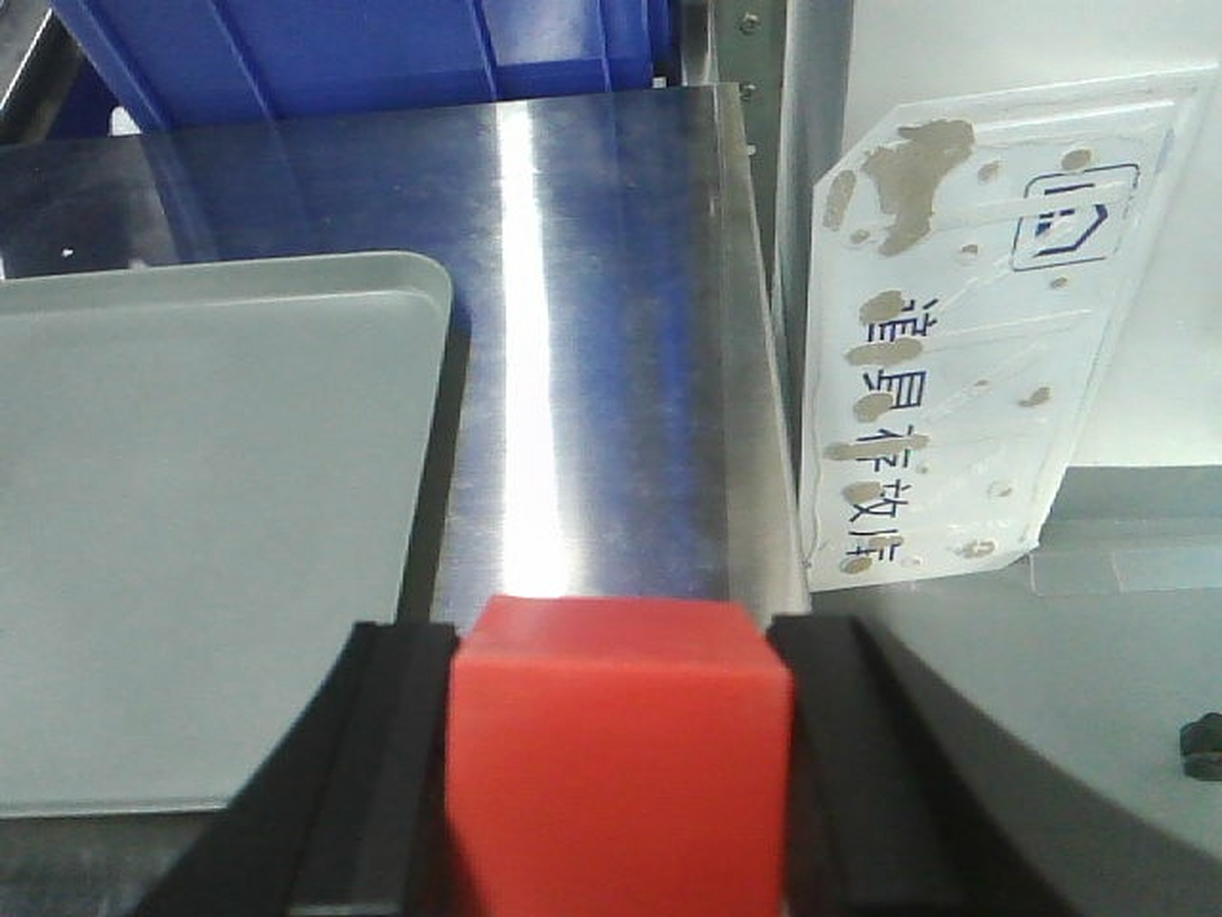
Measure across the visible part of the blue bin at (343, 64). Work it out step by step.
Real span ≈ 31.4 cm
Endpoints: (96, 64), (652, 64)
Span in the image = 652 - 96 = 556 px
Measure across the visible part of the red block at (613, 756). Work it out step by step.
Real span ≈ 3.3 cm
Endpoints: (447, 756), (787, 756)
Span in the image = 787 - 447 = 340 px
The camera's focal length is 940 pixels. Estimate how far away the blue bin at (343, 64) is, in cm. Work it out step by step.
Depth = focal length * real span / span in the image = 940 * 31.4 / 556 = 53.1 cm
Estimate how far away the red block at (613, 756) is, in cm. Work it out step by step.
Depth = focal length * real span / span in the image = 940 * 3.3 / 340 = 9.1 cm
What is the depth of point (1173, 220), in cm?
83.2
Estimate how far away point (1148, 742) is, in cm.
103.2
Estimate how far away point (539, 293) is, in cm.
42.5
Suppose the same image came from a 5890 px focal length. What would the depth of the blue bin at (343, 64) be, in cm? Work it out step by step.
Depth = focal length * real span / span in the image = 5890 * 31.4 / 556 = 332.6 cm
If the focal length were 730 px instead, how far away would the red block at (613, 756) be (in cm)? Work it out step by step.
Depth = focal length * real span / span in the image = 730 * 3.3 / 340 = 7.1 cm
